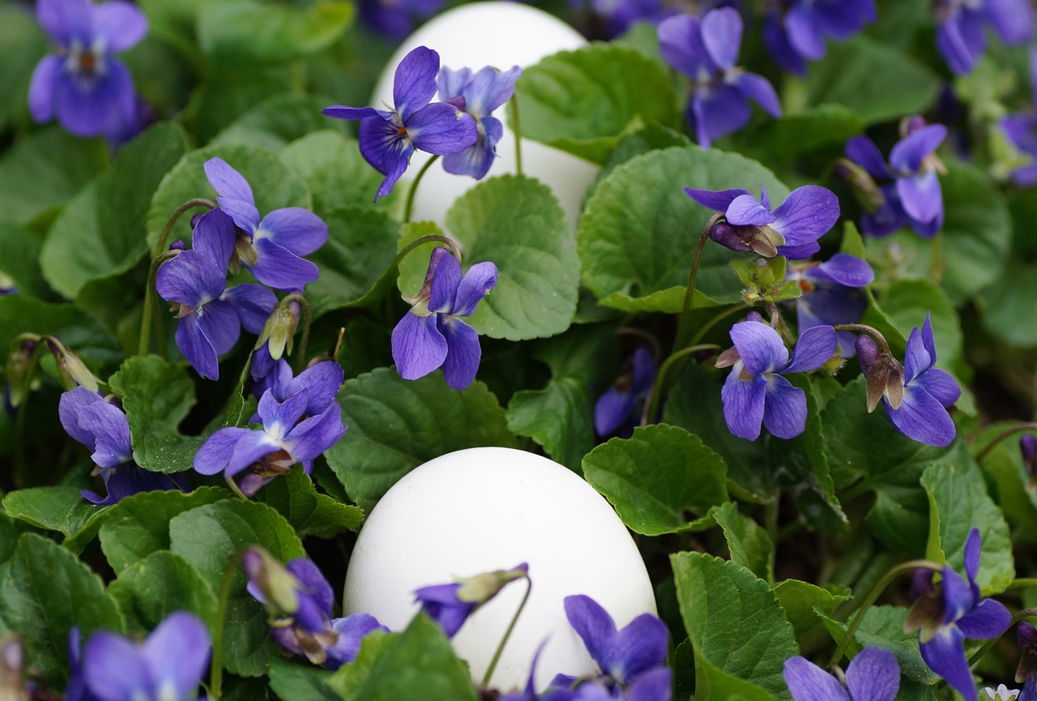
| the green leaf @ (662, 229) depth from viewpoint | 26 cm. |
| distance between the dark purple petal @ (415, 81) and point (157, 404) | 7 cm. |
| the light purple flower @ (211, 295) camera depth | 23 cm. |
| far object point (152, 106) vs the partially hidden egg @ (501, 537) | Point (152, 106). |
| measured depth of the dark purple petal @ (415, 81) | 23 cm. |
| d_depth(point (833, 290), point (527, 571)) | 4 cm. |
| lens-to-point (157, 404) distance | 24 cm. |
